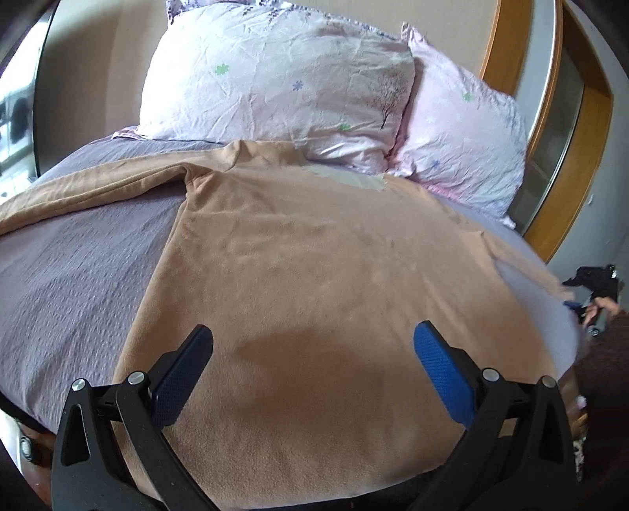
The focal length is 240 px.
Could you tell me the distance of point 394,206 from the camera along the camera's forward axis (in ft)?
1.12

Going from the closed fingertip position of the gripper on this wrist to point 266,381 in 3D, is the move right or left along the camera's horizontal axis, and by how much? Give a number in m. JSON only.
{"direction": "left", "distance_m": 0.023}

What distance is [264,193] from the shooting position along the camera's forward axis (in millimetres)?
249

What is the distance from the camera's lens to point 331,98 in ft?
1.16

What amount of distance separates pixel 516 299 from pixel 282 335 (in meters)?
0.33

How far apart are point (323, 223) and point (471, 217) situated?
1.474 ft

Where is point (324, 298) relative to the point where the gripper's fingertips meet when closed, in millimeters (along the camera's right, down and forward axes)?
(8, -8, 34)

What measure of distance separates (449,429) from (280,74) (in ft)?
1.55

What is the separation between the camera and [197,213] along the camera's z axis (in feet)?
0.62

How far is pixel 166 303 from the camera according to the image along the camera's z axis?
0.12 meters

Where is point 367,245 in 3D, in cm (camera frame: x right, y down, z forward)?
(5.4, -1.4, 23.3)

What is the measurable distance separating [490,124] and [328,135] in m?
0.42

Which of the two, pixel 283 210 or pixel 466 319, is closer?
pixel 466 319

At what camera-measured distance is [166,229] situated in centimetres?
17.3

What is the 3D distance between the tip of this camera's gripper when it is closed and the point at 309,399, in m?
0.04

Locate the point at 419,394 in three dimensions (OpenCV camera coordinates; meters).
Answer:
(0.065, 0.082, 0.121)

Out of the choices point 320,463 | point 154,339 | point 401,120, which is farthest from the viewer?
point 401,120

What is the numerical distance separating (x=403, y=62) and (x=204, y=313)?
0.56 meters

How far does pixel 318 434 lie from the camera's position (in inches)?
3.66

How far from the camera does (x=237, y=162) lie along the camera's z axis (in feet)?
0.98

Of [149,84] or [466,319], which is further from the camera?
[149,84]

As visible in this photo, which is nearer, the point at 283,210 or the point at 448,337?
the point at 448,337

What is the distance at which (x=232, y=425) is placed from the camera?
0.09 meters

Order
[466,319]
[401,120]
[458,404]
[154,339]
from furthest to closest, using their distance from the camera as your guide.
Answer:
[401,120]
[466,319]
[154,339]
[458,404]

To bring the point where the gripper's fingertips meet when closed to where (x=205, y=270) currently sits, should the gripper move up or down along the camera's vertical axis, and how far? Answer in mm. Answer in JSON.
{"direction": "up", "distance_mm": 27}

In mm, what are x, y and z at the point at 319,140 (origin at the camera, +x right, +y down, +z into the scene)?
(11, -210, 394)

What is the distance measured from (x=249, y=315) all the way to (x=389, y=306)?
102 millimetres
